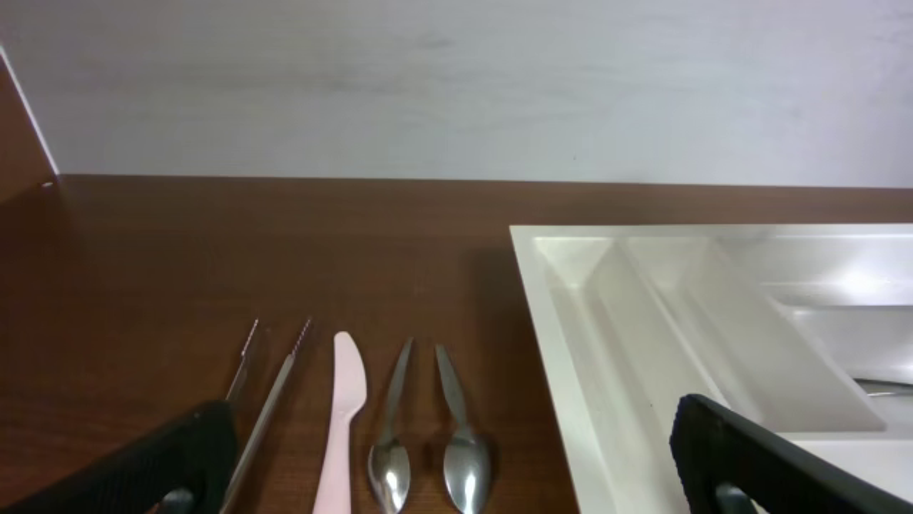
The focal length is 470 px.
1. Which half of the picture (left or right) would you mask so that the thin metal utensil at (271, 401) stays visible?
right
2. Suppose the robot is aiming for the thin metal utensil at (271, 401) but is positioned above the spoon at (467, 463) by mistake. To fix this, should it move right or left?
left
